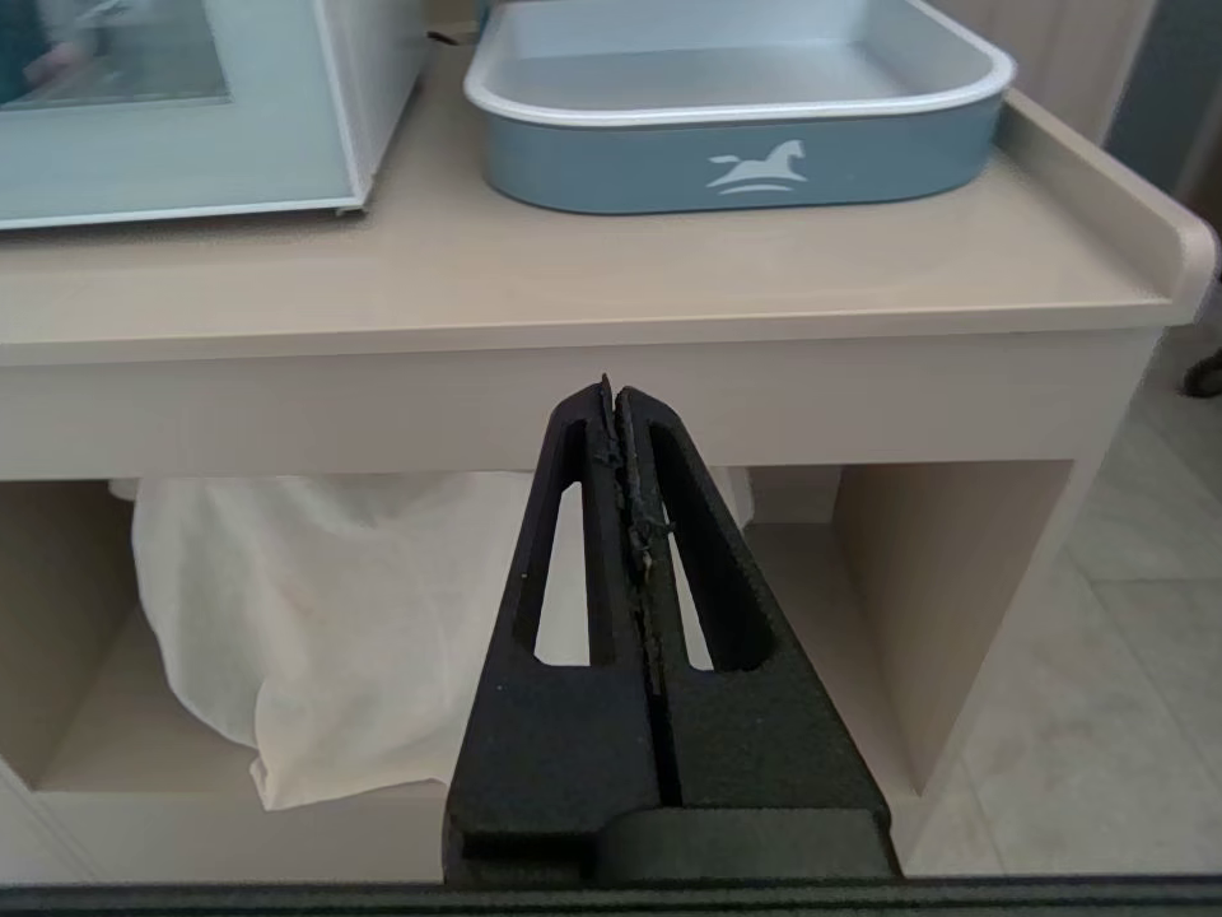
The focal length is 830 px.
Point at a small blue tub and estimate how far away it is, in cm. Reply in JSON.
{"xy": [866, 74], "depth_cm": 66.0}
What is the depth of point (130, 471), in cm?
49.0
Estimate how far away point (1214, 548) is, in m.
1.381
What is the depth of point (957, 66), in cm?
54.0
